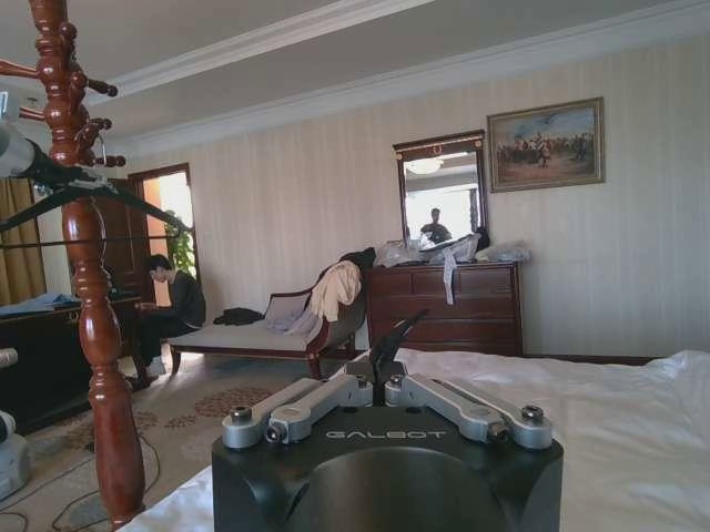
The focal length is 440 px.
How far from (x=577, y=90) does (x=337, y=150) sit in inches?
78.84

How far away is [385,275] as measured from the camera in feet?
11.217

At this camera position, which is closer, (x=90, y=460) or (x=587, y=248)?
(x=90, y=460)

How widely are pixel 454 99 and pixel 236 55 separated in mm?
1748

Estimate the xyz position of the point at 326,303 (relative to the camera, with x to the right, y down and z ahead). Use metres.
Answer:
(-0.178, 0.258, 3.306)

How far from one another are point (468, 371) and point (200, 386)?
9.177ft

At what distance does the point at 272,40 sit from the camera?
306.3 centimetres

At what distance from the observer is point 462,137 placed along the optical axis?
11.474 ft

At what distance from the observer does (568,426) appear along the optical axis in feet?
3.563

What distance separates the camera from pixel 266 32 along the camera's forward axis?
119.56 inches

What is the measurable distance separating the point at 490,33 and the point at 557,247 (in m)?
1.667

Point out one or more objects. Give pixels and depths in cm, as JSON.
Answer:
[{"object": "white bed", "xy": [621, 416], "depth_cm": 110.7}, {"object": "coat stand", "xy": [95, 310], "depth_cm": 96.8}, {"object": "clothes", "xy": [337, 290], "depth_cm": 328.1}]

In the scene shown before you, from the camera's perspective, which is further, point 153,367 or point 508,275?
point 153,367

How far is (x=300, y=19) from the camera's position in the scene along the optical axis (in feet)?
9.549

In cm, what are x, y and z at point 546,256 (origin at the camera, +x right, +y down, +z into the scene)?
(153.8, -9.9, 339.1)

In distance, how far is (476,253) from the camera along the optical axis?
328.0 centimetres

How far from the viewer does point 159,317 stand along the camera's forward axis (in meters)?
3.895

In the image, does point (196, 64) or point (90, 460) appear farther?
point (196, 64)
